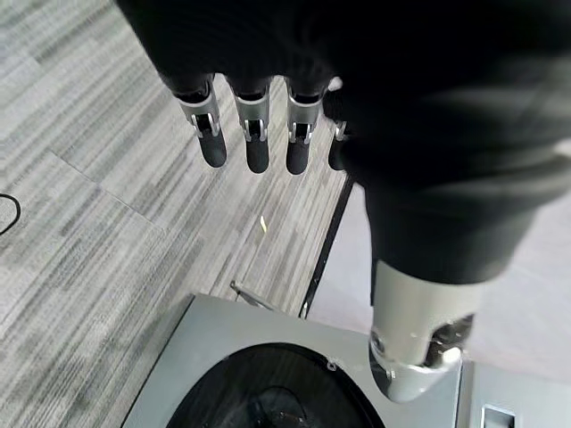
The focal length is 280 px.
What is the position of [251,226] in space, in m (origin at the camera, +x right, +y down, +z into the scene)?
(-0.135, -0.008, 0.972)

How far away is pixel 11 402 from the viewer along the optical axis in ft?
1.646

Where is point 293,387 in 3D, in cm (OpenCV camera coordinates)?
(0.6, 26.6, 46.6)

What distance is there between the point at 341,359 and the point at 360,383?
48 mm

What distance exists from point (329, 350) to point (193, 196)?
0.561 metres

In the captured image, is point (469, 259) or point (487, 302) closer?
point (469, 259)

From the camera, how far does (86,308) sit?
1.970 ft

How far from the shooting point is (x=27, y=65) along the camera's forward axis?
539 mm

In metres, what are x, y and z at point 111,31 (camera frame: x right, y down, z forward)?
(-0.416, -0.459, 0.655)

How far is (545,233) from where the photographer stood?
90.6 cm

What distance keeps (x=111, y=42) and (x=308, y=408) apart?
0.871m

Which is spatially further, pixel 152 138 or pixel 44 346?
pixel 152 138

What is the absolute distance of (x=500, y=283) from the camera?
0.885 meters

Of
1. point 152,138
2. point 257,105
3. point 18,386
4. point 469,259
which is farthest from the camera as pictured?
point 152,138

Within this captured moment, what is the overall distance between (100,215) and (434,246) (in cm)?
72.3

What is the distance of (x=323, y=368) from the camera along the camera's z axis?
1.501 ft

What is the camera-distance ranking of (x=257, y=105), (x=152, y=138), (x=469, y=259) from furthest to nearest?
(x=152, y=138), (x=257, y=105), (x=469, y=259)

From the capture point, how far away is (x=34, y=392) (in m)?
0.528

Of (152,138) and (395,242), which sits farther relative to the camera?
(152,138)

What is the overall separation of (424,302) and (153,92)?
0.844m

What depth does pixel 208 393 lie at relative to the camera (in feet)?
1.781

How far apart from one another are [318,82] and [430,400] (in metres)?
0.446

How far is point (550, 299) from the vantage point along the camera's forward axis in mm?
802
